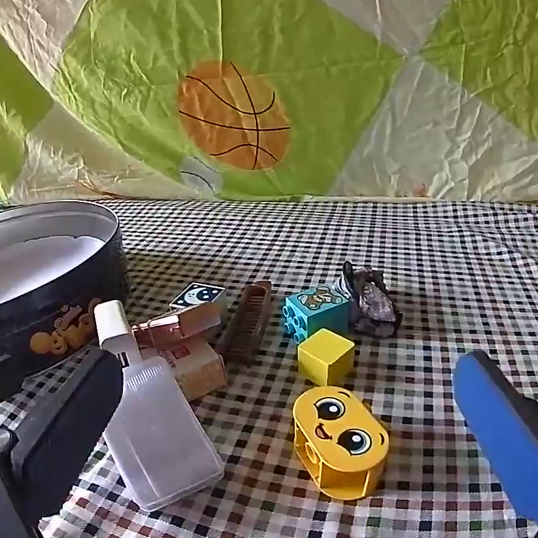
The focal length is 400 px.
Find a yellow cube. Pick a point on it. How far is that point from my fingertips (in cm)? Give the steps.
Where the fingertips would meet: pixel (290, 348), depth: about 12.9 cm
Yellow cube: pixel (323, 355), depth: about 25.3 cm
Ahead = object depth - fingertip depth = 25.3 - 12.9 = 12.4 cm
Right of the fingertips: about 2.3 cm
Down from the fingertips: about 4.0 cm
Straight-line distance = sqrt(ahead^2 + right^2 + down^2) = sqrt(12.4^2 + 2.3^2 + 4.0^2) = 13.2 cm
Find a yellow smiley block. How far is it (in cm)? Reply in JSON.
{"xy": [338, 440], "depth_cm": 18.0}
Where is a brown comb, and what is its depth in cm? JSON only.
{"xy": [248, 325], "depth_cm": 30.4}
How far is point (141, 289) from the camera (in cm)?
37.9
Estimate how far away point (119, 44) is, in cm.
48.7
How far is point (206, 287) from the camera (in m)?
0.323
